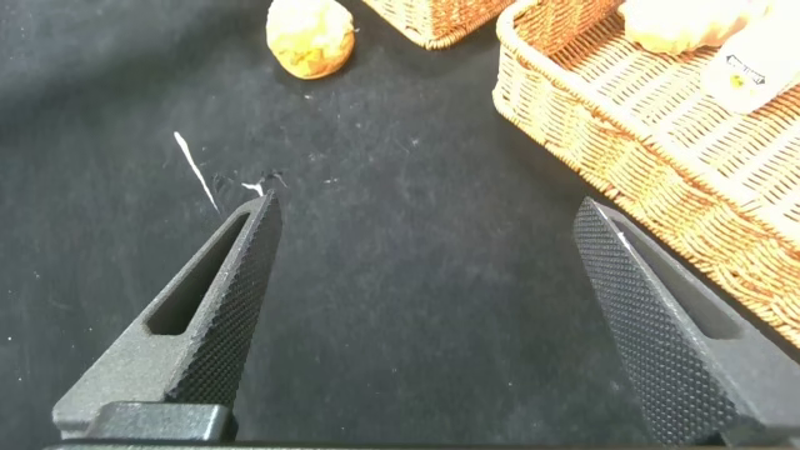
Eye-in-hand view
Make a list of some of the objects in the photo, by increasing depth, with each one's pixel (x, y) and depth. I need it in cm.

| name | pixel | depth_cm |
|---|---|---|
| wicker basket | [721, 189] | 19.8 |
| bread roll | [310, 39] | 34.8 |

